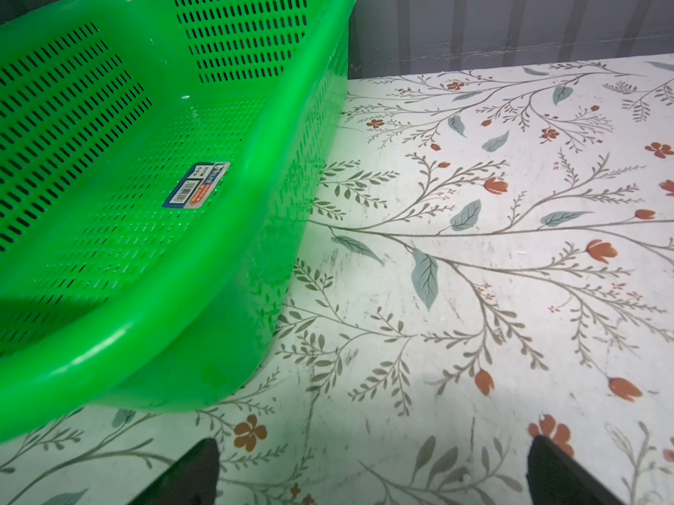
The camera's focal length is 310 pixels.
sideways move needed to align with the green plastic basket at (120,345)?
A: left 5.7 cm B: right 5.7 cm
=> A
In the end effector frame, what up/down move lines me up with the green plastic basket at (120,345)?
A: up 4.3 cm B: down 4.3 cm
=> A
